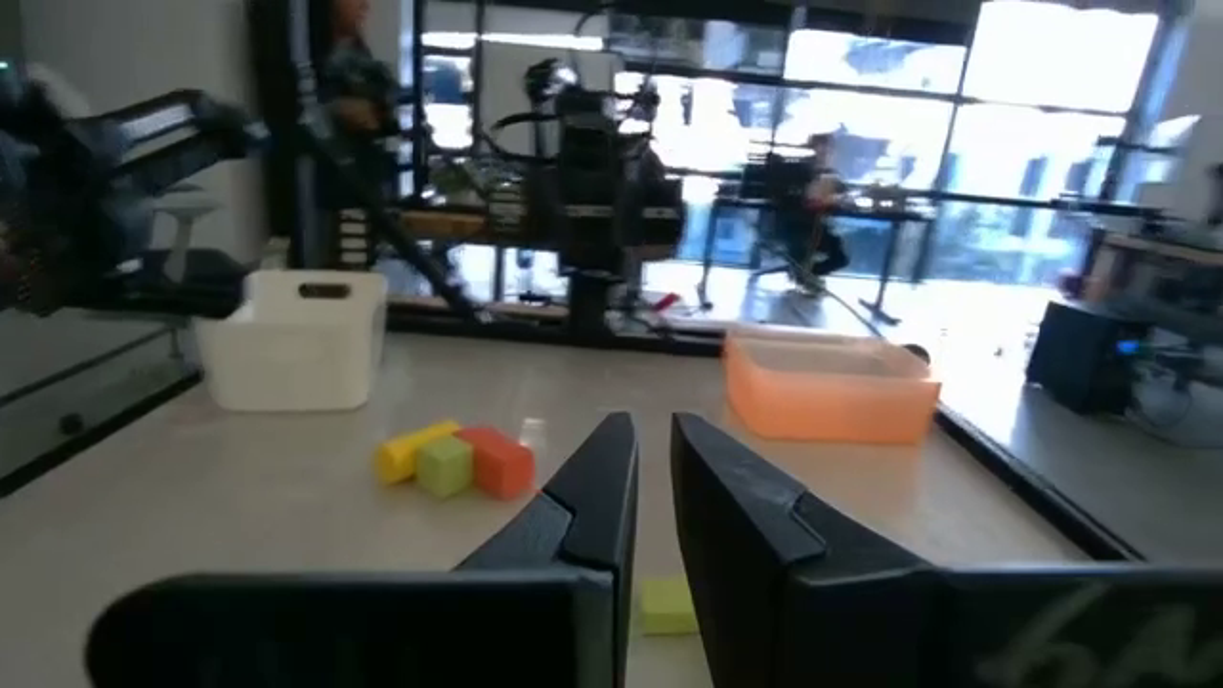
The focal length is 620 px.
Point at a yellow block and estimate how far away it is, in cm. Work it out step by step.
Location: (396, 451)
Edge pixels: (379, 478), (434, 425)
Span in pixels = √((434 − 379)² + (478 − 425)²) = 76 px
True span ≈ 5.3 cm
Depth = focal length × true span / span in pixels = 620 × 5.3 / 76 = 43.2 cm
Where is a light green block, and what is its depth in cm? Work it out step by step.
Location: (444, 457)
Edge pixels: (445, 438), (445, 497)
Span in pixels = 497 − 438 = 59 px
True span ≈ 4.0 cm
Depth = focal length × true span / span in pixels = 620 × 4.0 / 59 = 42.0 cm
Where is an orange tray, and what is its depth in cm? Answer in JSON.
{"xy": [822, 388], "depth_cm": 53.8}
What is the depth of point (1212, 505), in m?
2.22
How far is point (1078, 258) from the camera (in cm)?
360.2
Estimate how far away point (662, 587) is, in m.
0.33
